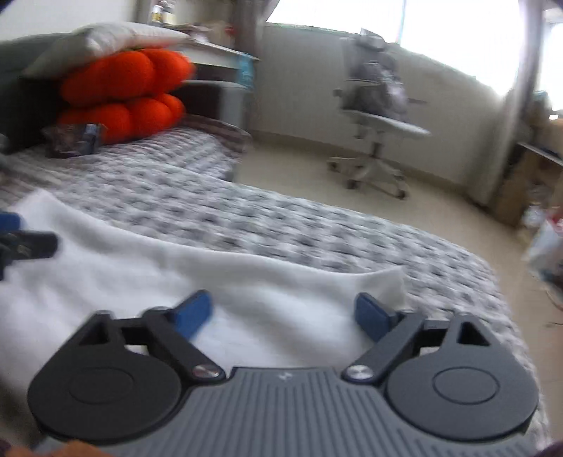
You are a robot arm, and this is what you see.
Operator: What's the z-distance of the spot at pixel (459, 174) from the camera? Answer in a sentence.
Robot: The camera is separated from the spot at pixel (459, 174) by 1.93 m.
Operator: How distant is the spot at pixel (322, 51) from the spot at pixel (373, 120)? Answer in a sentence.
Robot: In the real scene, the spot at pixel (373, 120) and the spot at pixel (322, 51) are separated by 0.94 m, point to point.
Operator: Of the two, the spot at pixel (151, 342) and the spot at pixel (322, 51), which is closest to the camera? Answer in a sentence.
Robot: Comparing the spot at pixel (151, 342) and the spot at pixel (322, 51), the smaller distance from the camera belongs to the spot at pixel (151, 342).
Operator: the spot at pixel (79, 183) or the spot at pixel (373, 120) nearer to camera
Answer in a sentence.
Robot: Comparing the spot at pixel (79, 183) with the spot at pixel (373, 120), the nearer to the camera is the spot at pixel (79, 183).
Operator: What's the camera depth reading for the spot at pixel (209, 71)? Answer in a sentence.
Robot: The camera depth at the spot at pixel (209, 71) is 1.50 m.
